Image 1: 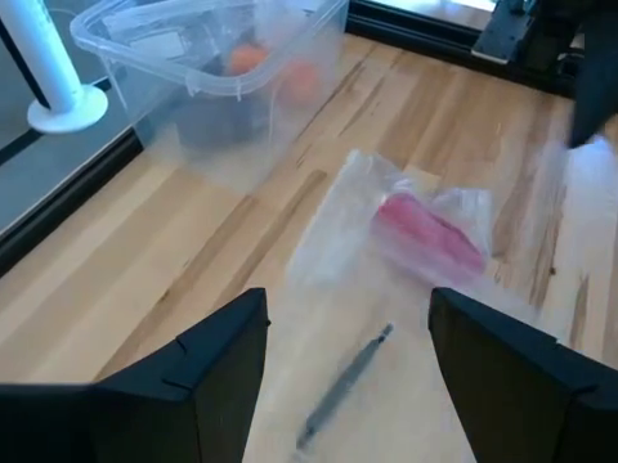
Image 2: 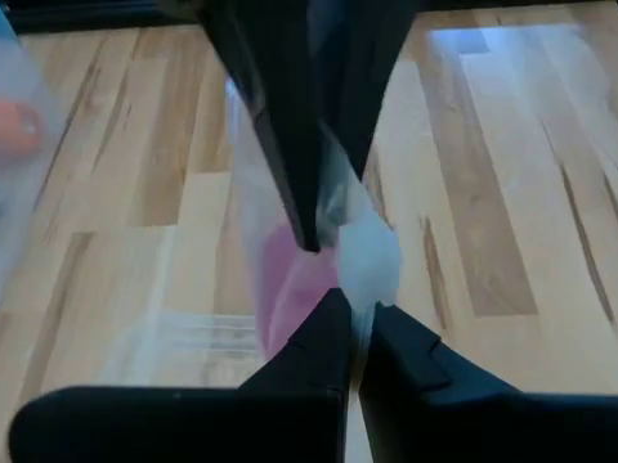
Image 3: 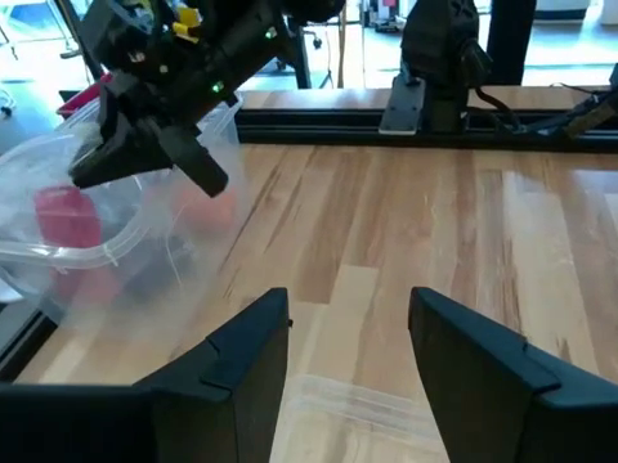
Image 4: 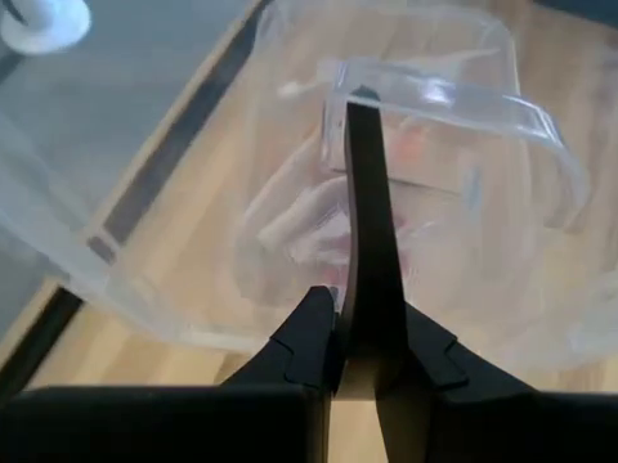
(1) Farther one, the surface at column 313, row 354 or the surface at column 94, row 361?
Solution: surface at column 94, row 361
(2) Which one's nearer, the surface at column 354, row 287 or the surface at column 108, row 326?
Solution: surface at column 354, row 287
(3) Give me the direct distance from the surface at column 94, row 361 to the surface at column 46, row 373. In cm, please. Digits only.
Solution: 4.0
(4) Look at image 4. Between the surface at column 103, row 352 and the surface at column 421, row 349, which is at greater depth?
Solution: surface at column 103, row 352
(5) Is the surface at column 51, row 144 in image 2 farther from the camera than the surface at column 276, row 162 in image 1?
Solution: No
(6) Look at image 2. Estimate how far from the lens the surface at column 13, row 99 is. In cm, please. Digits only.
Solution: 33.1
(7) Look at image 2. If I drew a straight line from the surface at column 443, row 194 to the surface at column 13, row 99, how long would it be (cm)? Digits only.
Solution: 35.8
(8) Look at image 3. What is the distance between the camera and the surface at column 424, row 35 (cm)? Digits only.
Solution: 47.8
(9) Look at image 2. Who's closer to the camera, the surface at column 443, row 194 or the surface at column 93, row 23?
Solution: surface at column 443, row 194
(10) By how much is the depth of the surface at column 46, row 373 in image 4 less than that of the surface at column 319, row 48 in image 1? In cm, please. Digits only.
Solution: 9.0
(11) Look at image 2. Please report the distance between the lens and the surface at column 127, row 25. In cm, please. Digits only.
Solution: 48.6
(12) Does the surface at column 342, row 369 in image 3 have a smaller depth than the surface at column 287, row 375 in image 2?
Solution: No
